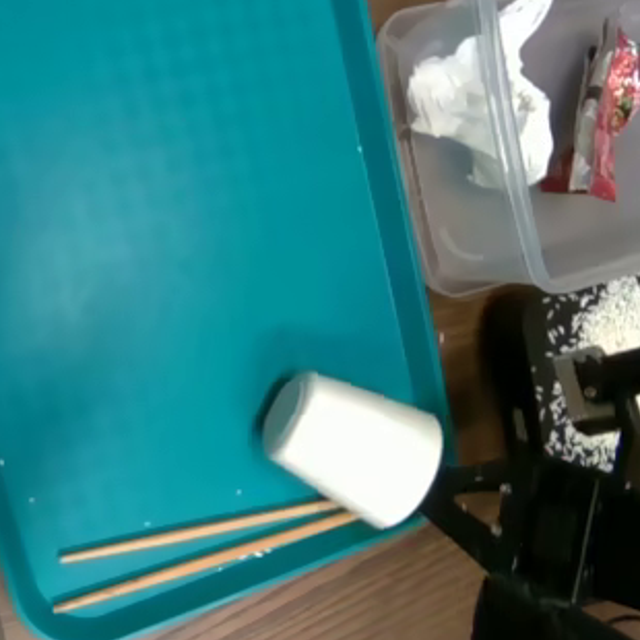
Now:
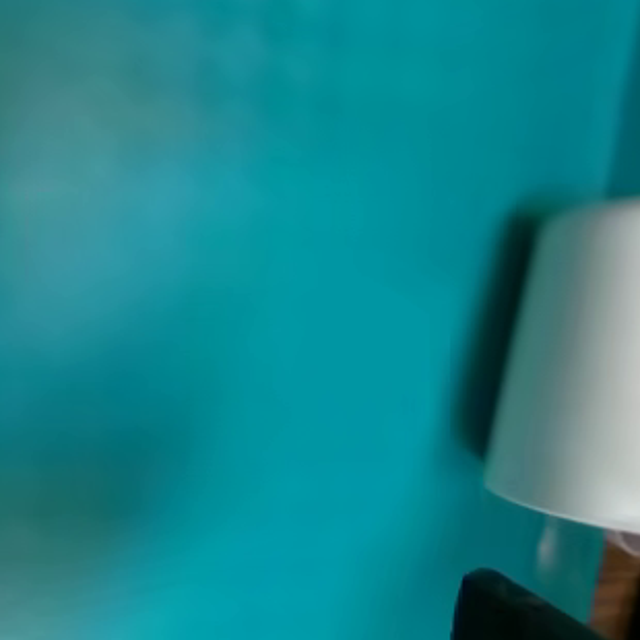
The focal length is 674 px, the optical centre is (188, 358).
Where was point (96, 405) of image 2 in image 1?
[135, 282]
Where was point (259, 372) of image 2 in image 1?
[204, 250]
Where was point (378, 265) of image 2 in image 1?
[245, 187]
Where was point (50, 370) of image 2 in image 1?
[112, 271]
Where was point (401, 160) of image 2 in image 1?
[238, 137]
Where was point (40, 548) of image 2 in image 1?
[131, 349]
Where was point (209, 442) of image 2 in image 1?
[191, 287]
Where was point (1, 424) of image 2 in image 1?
[99, 298]
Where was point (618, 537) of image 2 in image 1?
[445, 291]
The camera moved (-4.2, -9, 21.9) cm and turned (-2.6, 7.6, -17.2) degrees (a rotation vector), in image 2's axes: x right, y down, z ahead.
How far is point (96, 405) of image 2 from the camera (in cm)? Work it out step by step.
In image 1: (135, 282)
Lens distortion: small
Without the rotation = (135, 282) rotated by (2.6, -7.6, 17.2) degrees = (75, 224)
Disparity in y = 224 - 405 = -181 px
Pixels from centre = 224 - 358 = -134 px
Depth = (focal length * move down - pixels from centre * move ahead) / disparity = (674 * (-9) - (-134) * 21.9) / (-181) = (-6066 - (-2934.6)) / (-181) = -3131.4 / (-181) = 17.3 cm
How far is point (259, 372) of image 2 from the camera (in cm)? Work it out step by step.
In image 1: (204, 250)
Lens distortion: small
Without the rotation = (204, 250) rotated by (2.6, -7.6, 17.2) degrees = (152, 215)
Disparity in y = 215 - 372 = -157 px
Pixels from centre = 215 - 358 = -143 px
Depth = (focal length * move down - pixels from centre * move ahead) / disparity = (674 * (-9) - (-143) * 21.9) / (-157) = (-6066 - (-3131.7)) / (-157) = -2934.3 / (-157) = 18.7 cm
